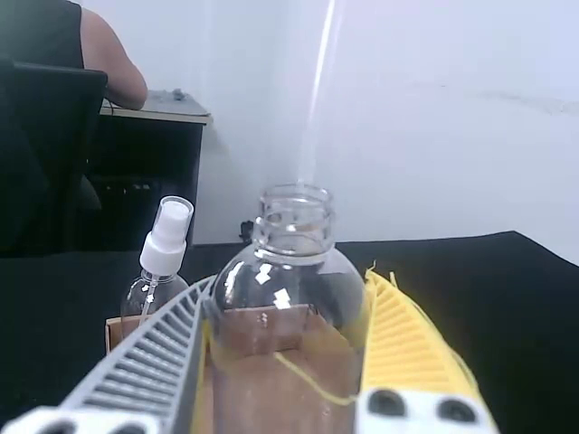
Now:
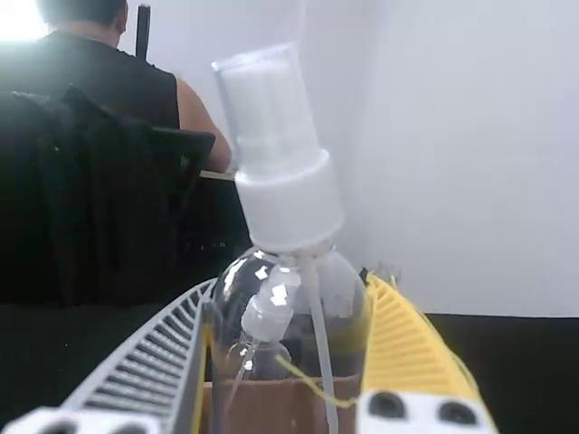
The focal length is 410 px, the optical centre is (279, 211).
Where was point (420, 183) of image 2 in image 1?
[342, 115]
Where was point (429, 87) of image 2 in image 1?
[349, 16]
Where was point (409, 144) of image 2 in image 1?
[332, 75]
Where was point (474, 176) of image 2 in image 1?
[389, 108]
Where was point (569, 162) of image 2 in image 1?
[469, 92]
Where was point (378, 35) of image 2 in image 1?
out of view
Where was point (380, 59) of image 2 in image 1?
out of view
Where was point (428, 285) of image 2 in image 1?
[349, 212]
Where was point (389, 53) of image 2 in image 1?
out of view
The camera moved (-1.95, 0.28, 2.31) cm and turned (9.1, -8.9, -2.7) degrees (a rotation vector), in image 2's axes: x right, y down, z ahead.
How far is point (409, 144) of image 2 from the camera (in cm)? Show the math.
Same point in image 1: (332, 75)
Lens distortion: small
Corrected for the turn = (332, 75) rotated by (-9.1, 8.9, 2.7) degrees = (400, 145)
Parallax in x = 400 - 409 = -9 px, too small to triangulate
Depth by eye ≈ 122.0 cm
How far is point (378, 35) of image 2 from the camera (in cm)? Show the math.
Same point in image 1: out of view, so can't triangulate
Depth by eye ≈ 141.5 cm
